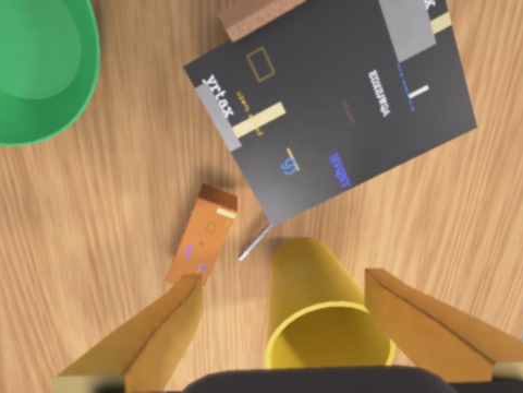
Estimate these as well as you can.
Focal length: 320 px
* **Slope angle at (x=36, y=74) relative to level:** 0 deg
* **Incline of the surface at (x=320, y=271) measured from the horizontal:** 83 deg
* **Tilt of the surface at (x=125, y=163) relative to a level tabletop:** 0 deg
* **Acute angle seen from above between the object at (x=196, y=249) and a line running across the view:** 66 deg
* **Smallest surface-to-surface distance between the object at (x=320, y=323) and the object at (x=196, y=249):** 45 millimetres
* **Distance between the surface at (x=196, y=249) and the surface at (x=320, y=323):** 113 millimetres
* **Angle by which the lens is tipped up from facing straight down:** 21 deg
